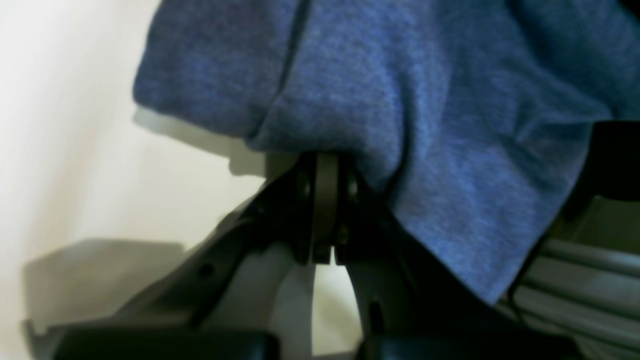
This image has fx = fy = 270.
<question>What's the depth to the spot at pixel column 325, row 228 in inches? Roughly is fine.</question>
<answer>I'd estimate 4 inches.</answer>
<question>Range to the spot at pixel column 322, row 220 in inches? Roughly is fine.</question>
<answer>I'd estimate 4 inches.</answer>
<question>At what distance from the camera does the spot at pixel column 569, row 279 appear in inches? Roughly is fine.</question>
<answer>Depth: 7 inches.</answer>
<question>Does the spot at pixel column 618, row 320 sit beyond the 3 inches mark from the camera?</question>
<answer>yes</answer>
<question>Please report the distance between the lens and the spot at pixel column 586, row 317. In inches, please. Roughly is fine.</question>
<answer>Estimated at 6 inches.</answer>
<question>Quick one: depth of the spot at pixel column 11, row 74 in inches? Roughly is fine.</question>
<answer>3 inches from the camera.</answer>
